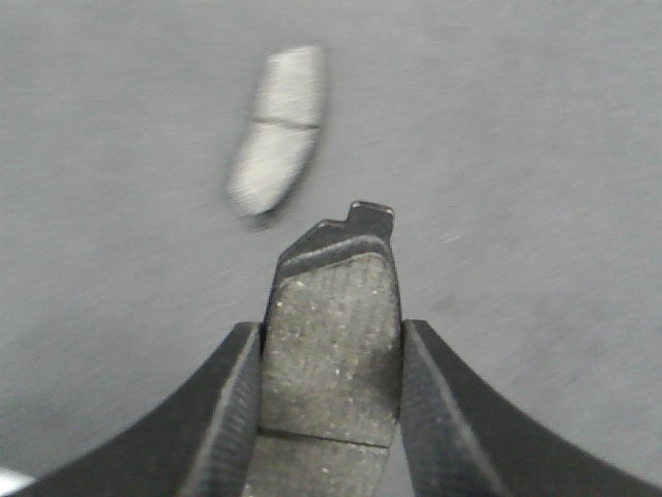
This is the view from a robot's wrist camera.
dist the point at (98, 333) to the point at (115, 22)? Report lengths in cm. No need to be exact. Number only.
19
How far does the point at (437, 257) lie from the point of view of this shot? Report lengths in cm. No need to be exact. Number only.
30
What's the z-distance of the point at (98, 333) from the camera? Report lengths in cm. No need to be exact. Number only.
29
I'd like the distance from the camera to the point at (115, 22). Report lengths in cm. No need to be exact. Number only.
32
